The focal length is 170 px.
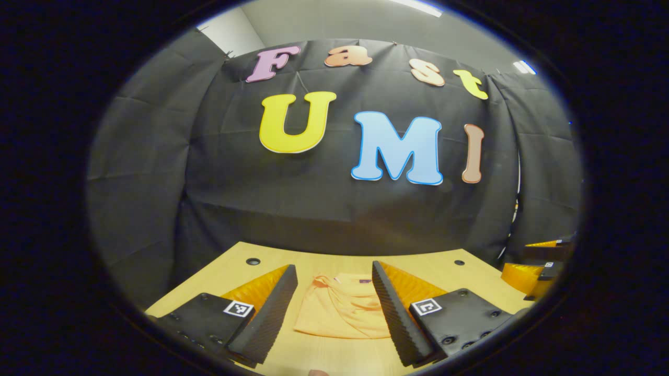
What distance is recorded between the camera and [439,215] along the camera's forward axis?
645 millimetres

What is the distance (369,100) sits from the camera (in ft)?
1.855

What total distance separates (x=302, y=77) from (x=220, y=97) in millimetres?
449

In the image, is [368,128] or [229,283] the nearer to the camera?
[229,283]

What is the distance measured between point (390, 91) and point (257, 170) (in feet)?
2.206

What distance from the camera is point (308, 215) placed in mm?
667

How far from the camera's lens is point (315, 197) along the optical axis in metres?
0.651

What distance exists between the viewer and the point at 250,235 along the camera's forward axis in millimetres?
702

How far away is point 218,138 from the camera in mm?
619

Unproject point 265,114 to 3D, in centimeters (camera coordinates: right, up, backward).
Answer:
(-29.1, 36.9, -59.0)

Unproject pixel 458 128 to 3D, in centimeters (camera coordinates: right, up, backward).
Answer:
(57.1, 33.1, -56.0)

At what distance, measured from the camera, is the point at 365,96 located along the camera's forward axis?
1.848 feet

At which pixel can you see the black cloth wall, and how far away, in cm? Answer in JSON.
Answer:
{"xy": [334, 209], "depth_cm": 65.6}

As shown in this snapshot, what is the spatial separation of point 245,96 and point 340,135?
20.09 inches

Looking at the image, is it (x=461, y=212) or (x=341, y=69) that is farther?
(x=461, y=212)

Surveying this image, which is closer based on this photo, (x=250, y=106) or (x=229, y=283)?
(x=229, y=283)

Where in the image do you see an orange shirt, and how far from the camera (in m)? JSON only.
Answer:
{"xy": [342, 310], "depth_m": 0.335}

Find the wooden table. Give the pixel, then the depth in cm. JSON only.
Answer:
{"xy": [460, 279], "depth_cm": 41.7}

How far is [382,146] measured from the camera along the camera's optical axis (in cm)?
59.4

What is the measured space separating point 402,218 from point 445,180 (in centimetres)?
26.6
